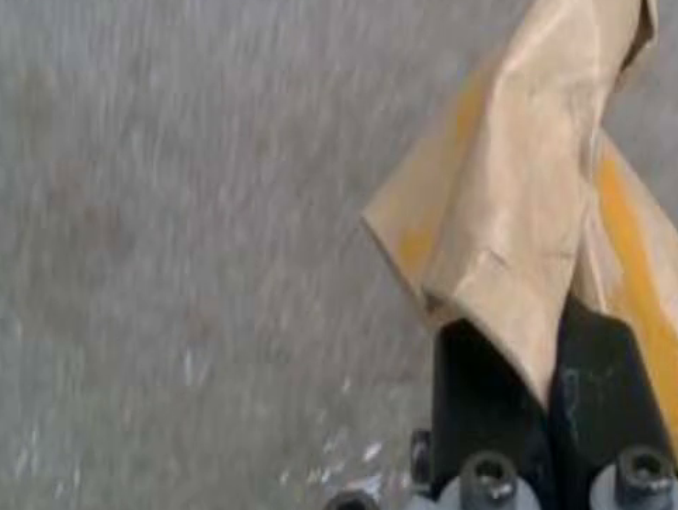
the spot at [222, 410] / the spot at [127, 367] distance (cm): 3
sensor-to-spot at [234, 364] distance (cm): 23
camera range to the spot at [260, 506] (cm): 23
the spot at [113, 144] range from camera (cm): 23
